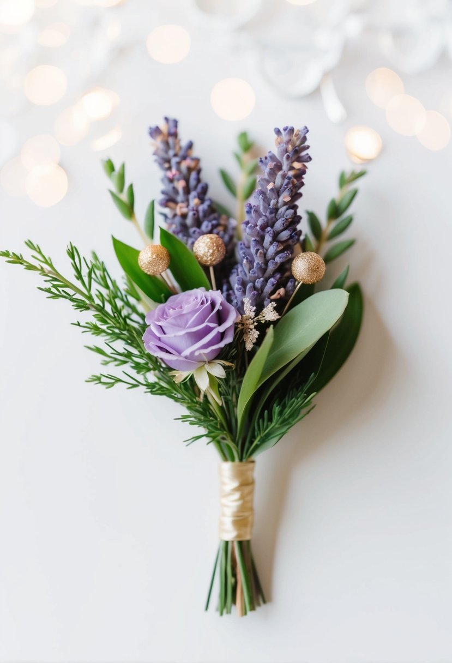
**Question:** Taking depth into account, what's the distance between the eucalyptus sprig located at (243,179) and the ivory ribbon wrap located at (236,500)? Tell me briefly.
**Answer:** Around 11.5 centimetres.

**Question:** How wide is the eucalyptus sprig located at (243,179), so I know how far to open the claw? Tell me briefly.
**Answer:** Close to 1.3 centimetres.

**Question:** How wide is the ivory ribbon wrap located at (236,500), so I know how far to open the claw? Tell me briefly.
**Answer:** Just about 1.1 centimetres.

